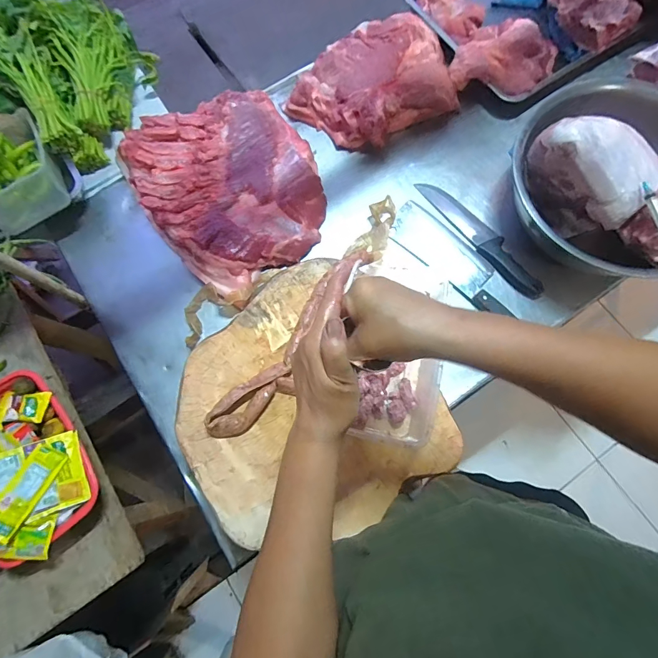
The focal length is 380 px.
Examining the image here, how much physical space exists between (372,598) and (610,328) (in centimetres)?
144.4

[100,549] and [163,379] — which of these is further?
[163,379]

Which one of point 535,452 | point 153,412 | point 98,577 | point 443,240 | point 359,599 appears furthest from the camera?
point 535,452

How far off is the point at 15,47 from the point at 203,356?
70.8 centimetres

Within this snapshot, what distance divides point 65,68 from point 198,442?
2.588 ft

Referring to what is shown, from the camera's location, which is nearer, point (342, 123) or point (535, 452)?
point (342, 123)

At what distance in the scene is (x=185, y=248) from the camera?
711mm

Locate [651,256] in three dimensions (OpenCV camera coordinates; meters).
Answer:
(0.500, -0.112, 0.595)

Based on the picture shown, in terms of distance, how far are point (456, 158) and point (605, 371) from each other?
652mm

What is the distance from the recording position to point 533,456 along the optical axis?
4.057 ft

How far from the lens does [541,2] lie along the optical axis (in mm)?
878

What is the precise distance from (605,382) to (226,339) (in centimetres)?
49.5

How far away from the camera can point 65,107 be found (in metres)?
0.787

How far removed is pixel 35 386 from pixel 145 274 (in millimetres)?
313

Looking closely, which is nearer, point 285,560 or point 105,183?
point 285,560

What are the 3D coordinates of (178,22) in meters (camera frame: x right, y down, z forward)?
(-0.739, -1.506, 1.889)

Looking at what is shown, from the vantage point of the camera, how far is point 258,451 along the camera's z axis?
557 mm

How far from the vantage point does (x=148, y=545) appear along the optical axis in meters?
1.141

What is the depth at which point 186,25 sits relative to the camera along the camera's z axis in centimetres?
188.6

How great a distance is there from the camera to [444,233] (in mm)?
760

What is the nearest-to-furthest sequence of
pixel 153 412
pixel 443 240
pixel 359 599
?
pixel 359 599, pixel 153 412, pixel 443 240

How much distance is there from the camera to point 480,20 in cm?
86.3

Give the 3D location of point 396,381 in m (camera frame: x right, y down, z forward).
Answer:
(0.104, 0.081, 0.591)
